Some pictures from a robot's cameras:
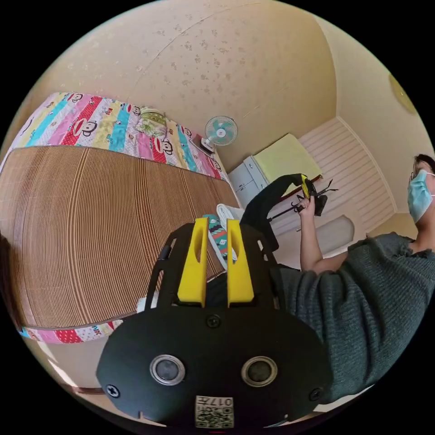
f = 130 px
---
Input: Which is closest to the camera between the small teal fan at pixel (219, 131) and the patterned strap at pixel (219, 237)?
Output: The patterned strap is nearer the lens.
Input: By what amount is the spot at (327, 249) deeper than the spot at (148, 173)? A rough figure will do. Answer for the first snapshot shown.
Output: Looks like 116cm.
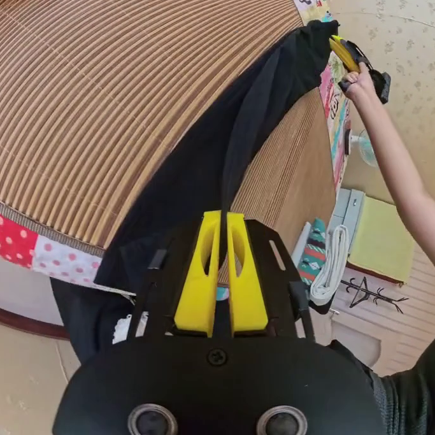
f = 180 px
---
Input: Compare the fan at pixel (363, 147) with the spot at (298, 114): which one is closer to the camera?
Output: Pretty sure it's the spot at (298, 114).
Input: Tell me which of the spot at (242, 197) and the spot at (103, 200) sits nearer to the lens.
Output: The closer one is the spot at (103, 200).
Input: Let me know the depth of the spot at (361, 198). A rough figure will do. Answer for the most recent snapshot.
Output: The depth is 180cm.
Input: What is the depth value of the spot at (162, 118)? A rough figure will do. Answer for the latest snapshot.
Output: The depth is 20cm.
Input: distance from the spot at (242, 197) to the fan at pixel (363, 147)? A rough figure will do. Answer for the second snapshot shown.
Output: Best guess: 137cm.
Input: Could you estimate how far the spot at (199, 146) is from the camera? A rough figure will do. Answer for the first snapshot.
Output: About 124cm.
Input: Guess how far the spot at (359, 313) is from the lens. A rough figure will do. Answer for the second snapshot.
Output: 173cm.
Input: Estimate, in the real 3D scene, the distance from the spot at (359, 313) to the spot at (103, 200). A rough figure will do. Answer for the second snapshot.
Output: I'd say 286cm.
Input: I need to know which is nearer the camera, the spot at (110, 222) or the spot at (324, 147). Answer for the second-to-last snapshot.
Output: Pretty sure it's the spot at (110, 222).
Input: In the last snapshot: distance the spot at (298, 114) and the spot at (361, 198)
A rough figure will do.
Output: Somewhere around 208cm.
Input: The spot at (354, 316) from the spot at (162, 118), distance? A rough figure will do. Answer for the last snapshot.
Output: Best guess: 285cm.
